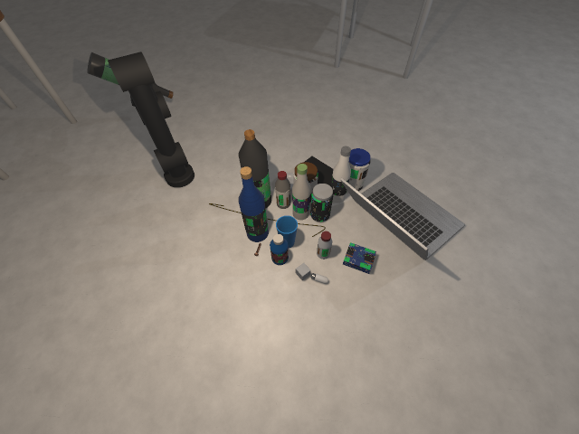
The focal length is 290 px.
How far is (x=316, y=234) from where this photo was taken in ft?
3.274

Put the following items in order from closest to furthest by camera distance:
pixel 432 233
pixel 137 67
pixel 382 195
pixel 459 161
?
pixel 137 67 → pixel 432 233 → pixel 382 195 → pixel 459 161

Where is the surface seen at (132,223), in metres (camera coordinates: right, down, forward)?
(-0.559, 0.024, 1.040)

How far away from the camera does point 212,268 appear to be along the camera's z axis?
36.71 inches

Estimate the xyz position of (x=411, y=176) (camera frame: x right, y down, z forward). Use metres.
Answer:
(0.479, -0.159, 1.151)

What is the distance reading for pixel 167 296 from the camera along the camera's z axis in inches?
34.73

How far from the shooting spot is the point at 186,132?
4.375 ft

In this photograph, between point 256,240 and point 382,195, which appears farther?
point 382,195

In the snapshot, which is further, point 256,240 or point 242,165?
point 256,240

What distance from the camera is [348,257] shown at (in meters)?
0.917

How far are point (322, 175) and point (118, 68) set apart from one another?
707 mm

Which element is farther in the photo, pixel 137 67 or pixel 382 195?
pixel 382 195

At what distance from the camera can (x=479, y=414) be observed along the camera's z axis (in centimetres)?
69.8

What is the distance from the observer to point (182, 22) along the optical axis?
2040 mm

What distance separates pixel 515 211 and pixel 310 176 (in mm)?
750

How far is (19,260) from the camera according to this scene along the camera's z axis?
961mm

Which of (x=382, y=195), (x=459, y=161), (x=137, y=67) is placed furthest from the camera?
(x=459, y=161)

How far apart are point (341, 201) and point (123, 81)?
2.528 ft

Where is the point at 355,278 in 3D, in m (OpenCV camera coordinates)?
(0.206, 0.192, 0.905)

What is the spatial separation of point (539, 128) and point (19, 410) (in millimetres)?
2071

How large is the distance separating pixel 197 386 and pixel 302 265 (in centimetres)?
42.3

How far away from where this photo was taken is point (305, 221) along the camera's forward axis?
103.3 centimetres

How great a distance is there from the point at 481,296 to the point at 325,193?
55.5cm
